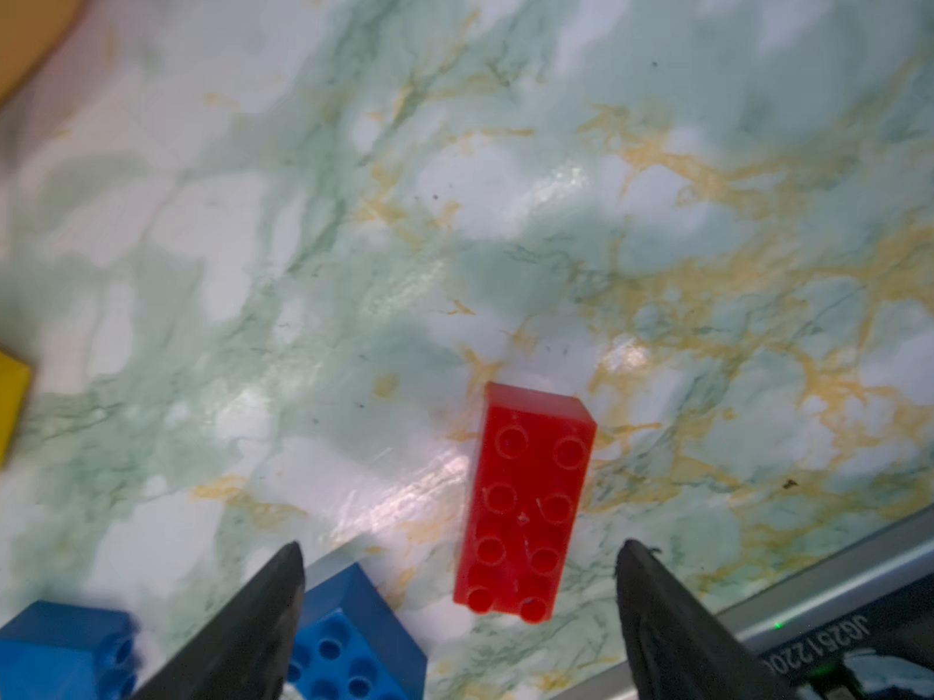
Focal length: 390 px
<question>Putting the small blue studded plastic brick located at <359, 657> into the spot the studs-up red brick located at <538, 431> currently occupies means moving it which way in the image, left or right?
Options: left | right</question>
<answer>right</answer>
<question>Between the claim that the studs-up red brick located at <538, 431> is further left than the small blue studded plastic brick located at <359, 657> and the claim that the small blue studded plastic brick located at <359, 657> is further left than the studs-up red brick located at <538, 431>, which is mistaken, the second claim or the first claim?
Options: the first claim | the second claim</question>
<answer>the first claim</answer>
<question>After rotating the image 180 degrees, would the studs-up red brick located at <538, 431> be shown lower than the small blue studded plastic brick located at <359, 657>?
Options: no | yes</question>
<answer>yes</answer>
